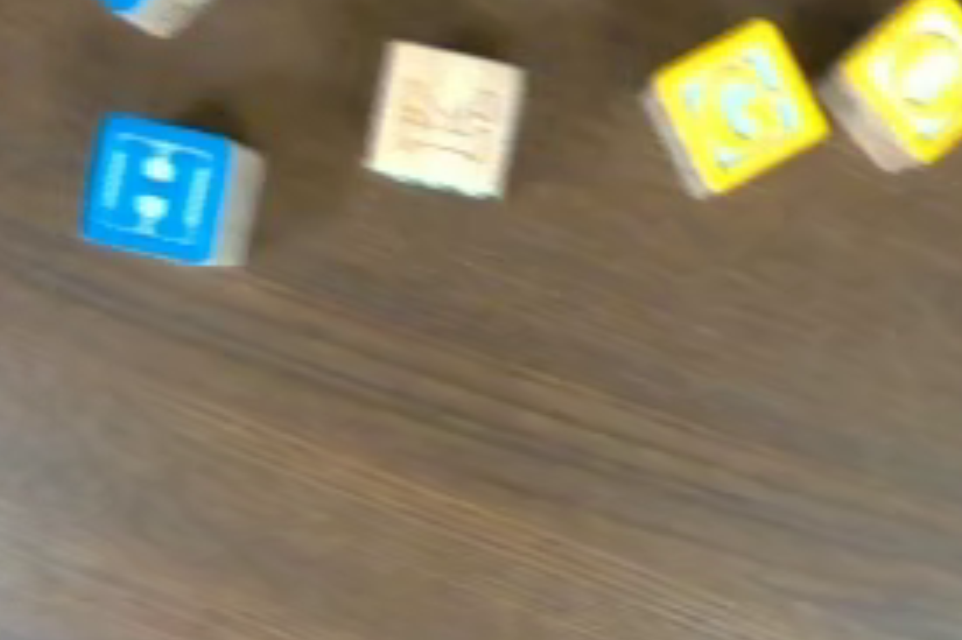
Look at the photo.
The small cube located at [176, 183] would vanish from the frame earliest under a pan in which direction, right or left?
right
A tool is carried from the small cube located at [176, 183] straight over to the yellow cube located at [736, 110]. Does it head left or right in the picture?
right
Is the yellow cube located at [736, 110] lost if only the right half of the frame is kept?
no
